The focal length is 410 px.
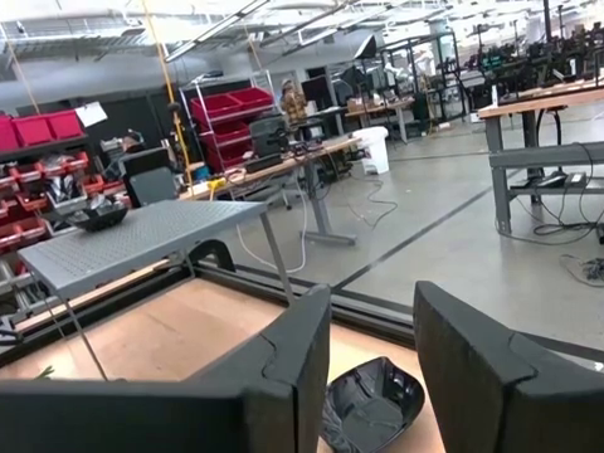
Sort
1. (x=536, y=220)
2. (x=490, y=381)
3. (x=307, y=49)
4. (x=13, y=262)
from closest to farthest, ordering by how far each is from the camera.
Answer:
(x=490, y=381)
(x=13, y=262)
(x=536, y=220)
(x=307, y=49)

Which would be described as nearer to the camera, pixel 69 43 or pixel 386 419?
pixel 386 419

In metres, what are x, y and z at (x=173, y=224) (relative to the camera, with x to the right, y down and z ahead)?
(-0.155, -0.002, 0.501)

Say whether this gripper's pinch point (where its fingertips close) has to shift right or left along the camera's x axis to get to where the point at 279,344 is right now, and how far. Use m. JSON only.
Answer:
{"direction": "left", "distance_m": 0.021}

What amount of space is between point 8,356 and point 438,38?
516.5cm

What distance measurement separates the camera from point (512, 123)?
109.14 inches

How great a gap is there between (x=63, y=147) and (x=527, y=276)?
242.3cm

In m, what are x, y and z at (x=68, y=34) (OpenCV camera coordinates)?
(-2.320, -1.913, 4.183)

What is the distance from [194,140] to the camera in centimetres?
468.9

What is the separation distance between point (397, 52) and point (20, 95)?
4.079m

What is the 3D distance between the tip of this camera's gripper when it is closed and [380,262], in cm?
265.5

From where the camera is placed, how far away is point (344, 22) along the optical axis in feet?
15.946

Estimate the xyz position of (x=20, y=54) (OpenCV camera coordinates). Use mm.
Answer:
(-2714, -1661, 4087)

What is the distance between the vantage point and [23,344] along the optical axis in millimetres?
640

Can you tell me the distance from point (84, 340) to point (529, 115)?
9.582 feet

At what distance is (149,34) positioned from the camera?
4522mm

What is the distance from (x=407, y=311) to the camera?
6.690 feet

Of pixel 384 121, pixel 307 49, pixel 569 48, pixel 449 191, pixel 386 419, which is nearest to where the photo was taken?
pixel 386 419

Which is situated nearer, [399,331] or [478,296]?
[399,331]

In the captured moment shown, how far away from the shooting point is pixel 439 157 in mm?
4873

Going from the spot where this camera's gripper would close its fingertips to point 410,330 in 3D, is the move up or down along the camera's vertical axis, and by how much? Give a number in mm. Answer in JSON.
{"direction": "down", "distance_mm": 86}

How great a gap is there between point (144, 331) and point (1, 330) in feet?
0.784

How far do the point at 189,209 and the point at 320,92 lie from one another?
4.570 m

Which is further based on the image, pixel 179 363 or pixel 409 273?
pixel 409 273

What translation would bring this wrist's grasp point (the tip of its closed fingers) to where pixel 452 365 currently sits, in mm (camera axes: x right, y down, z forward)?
(11, 8, -31)

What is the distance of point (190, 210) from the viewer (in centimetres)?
55.9

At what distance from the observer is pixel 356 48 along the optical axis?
5.061m
